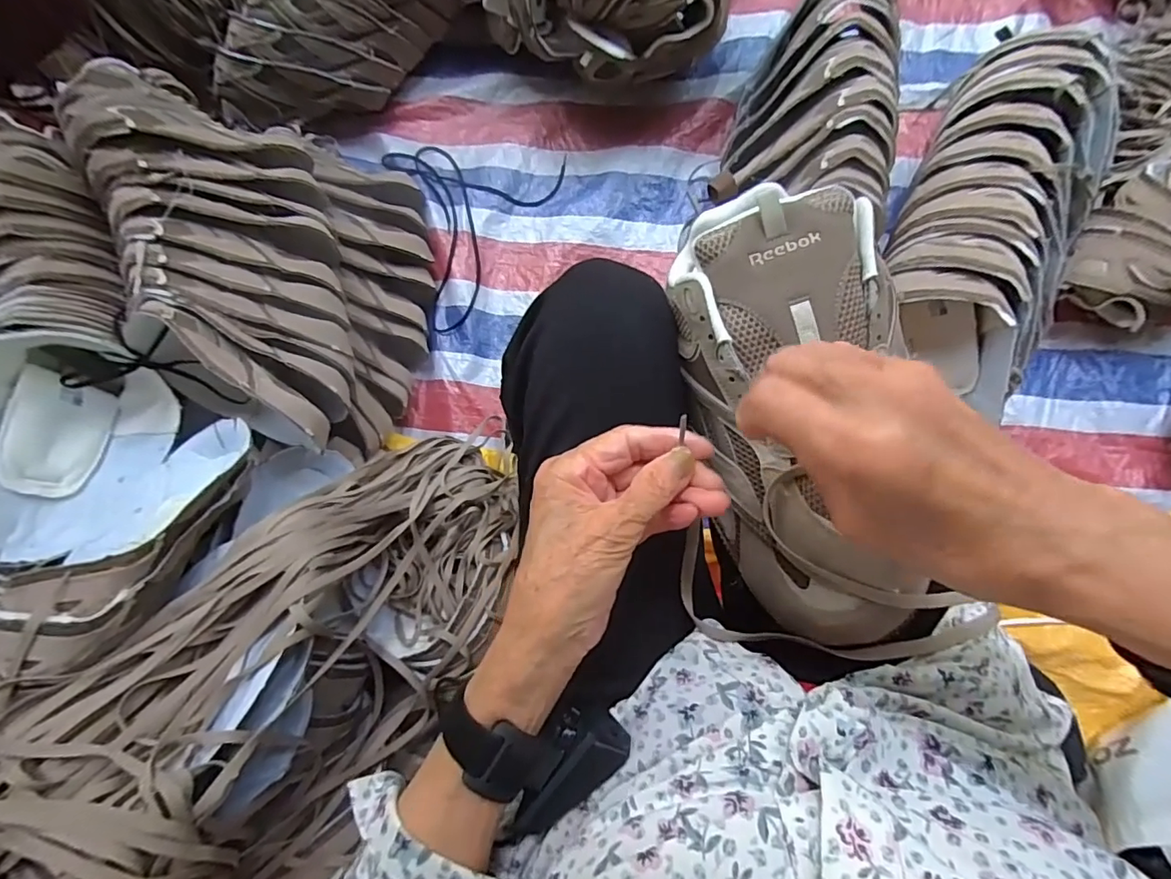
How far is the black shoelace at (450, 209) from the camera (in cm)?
82.9
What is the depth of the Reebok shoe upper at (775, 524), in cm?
30.8
